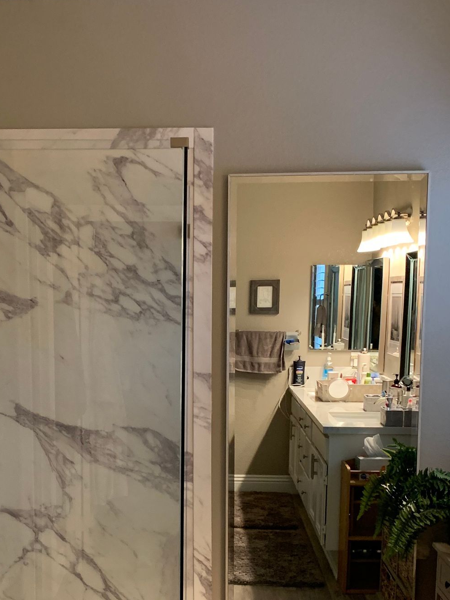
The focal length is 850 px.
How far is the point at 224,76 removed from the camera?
3.27 metres

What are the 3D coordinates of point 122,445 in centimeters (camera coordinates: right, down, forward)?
(-32, 45, 260)

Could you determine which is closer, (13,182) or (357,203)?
(13,182)

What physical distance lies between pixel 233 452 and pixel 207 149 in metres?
1.14

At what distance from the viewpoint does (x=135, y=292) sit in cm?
261

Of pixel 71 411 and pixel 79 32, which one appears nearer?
pixel 71 411

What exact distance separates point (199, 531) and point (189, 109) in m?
1.59

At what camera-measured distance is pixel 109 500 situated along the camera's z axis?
8.49 feet

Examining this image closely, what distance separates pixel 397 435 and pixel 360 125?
45.6 inches

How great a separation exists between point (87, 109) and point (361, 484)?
175 centimetres

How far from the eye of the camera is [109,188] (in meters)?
2.63

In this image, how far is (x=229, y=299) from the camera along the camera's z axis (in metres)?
3.24

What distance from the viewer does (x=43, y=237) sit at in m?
2.56

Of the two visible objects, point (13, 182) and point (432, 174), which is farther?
point (432, 174)

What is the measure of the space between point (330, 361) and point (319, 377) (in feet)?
0.24

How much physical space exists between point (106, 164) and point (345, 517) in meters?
1.62

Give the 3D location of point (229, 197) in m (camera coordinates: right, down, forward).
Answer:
(0.01, -0.37, 3.24)

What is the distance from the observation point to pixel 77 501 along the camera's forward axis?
258 centimetres

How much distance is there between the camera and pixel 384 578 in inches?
128

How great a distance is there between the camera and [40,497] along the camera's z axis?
255 cm

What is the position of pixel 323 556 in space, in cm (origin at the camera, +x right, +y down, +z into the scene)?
(39, 100, 326)
